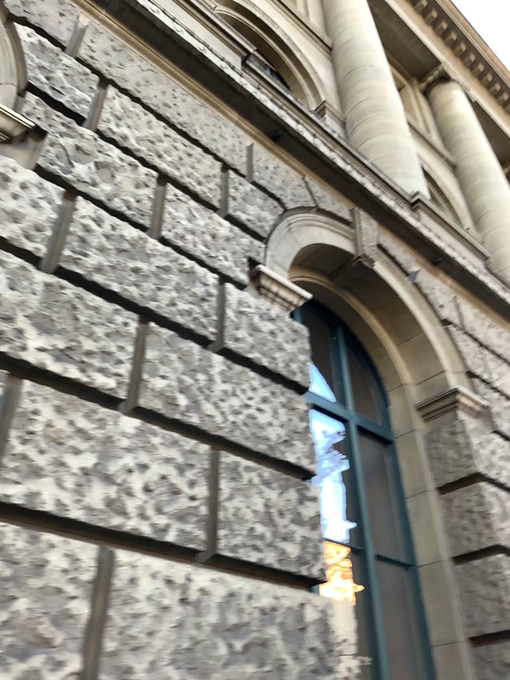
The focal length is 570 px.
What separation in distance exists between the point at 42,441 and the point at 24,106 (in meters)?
1.67

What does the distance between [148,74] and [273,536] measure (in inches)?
115

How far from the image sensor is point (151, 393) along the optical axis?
242cm

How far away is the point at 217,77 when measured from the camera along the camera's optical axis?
4145mm

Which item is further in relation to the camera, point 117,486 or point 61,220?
point 61,220

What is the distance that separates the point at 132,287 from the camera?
2639 millimetres

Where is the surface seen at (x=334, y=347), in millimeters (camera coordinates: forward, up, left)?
(4789, -125, -679)

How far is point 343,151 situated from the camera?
5.00 meters

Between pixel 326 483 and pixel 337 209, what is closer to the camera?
pixel 326 483

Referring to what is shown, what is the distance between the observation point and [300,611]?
2.41 metres

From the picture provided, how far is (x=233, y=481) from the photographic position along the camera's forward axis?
8.21ft

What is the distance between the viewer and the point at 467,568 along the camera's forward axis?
3.78m

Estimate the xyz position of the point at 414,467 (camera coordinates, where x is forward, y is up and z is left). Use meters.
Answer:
(4.40, -1.04, -1.24)

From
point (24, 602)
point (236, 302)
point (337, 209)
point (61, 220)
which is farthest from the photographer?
point (337, 209)

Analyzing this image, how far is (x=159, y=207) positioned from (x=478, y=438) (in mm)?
2840

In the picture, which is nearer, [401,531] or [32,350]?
[32,350]

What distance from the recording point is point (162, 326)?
105 inches

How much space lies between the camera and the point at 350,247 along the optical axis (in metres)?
4.70

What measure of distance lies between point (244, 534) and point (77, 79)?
8.27 ft

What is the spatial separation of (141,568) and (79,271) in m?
1.24

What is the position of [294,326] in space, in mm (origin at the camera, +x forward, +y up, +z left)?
(3453, 39, -248)

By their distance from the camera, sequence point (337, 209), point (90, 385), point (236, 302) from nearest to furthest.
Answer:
point (90, 385)
point (236, 302)
point (337, 209)

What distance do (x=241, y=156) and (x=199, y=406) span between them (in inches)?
85.1
